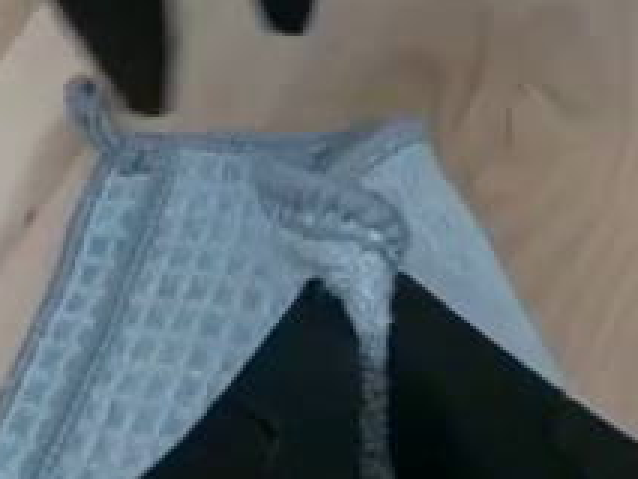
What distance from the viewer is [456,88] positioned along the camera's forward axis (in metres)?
0.224

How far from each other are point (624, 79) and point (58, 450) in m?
0.142

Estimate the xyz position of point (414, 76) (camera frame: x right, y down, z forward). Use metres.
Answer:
(0.022, -0.039, 0.229)

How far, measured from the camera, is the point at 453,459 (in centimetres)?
7.2

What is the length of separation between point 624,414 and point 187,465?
0.407 ft

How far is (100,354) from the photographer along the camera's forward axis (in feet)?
0.676

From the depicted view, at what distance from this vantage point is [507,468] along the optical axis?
0.066m

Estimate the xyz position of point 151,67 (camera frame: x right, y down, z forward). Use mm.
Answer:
(-30, -31, 170)

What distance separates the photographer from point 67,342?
210 millimetres

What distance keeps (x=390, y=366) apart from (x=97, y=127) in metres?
0.178

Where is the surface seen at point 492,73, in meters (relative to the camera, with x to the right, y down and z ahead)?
(0.040, -0.039, 0.223)

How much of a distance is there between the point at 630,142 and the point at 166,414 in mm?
109

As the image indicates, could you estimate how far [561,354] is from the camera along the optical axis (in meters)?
0.182

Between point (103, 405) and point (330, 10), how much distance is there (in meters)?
0.118

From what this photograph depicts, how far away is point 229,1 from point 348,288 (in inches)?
7.03

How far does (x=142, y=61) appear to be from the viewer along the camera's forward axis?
0.554 ft

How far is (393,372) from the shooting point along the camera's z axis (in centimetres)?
8.6

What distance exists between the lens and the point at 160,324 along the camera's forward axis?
0.206 m
